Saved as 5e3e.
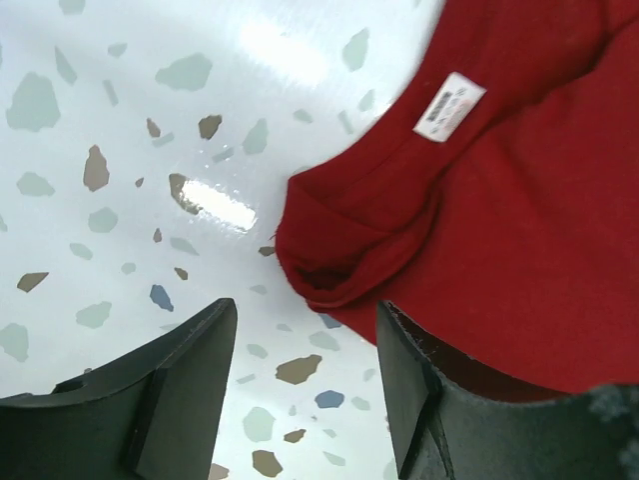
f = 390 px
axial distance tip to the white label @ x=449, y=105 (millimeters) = 70
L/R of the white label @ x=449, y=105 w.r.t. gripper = right
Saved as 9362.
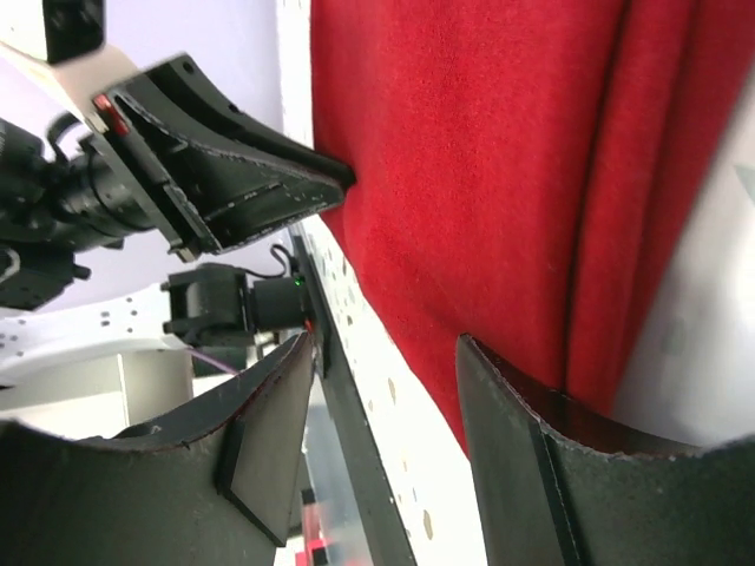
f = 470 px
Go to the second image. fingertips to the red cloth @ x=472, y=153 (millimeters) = 65
